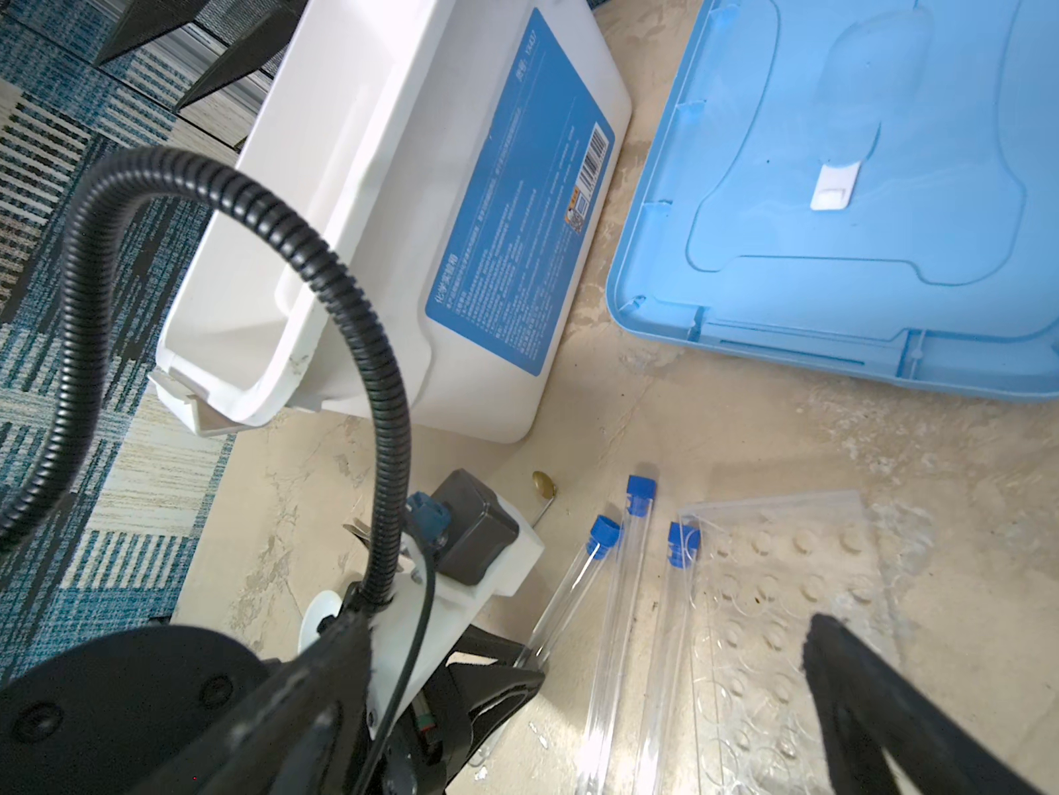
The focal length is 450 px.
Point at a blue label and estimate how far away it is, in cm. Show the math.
Location: (513, 250)
Opposite edges: (480, 345), (577, 74)
Size in pixels = √((577 - 480)² + (345 - 74)²) = 288 px
Physical size ≈ 18.0 cm
Depth = focal length × physical size / size in pixels = 450 × 18.0 / 288 = 28.1 cm
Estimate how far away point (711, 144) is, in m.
0.30
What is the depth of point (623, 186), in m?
0.34
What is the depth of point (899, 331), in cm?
20.6
